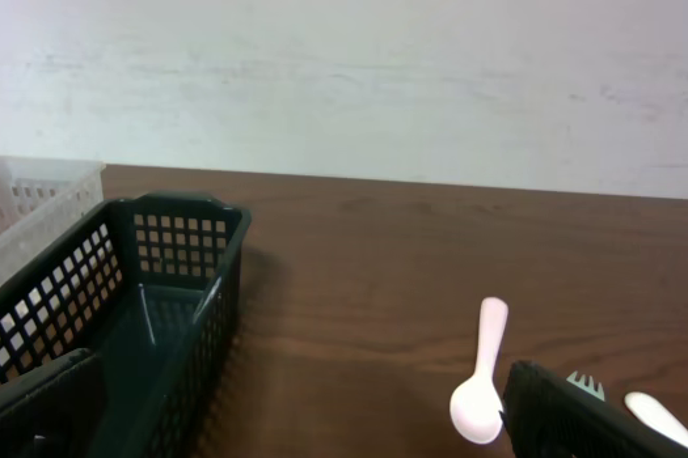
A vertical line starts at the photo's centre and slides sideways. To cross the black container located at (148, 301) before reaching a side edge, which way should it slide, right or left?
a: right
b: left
b
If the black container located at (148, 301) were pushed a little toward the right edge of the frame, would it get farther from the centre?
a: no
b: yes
a
